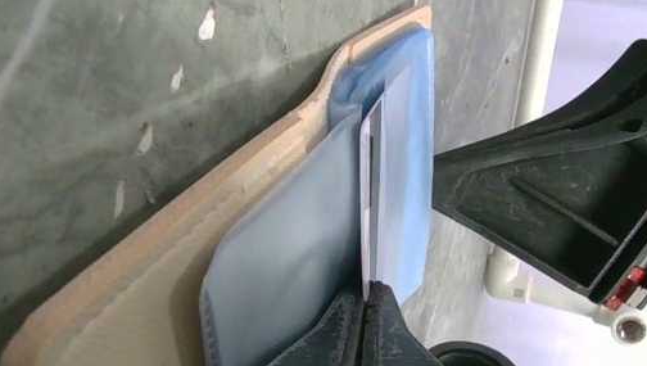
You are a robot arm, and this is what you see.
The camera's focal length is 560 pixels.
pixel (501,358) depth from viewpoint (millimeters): 272
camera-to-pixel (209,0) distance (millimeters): 88
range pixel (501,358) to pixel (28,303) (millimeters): 252
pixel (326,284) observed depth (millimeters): 128
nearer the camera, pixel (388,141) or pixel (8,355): pixel (8,355)
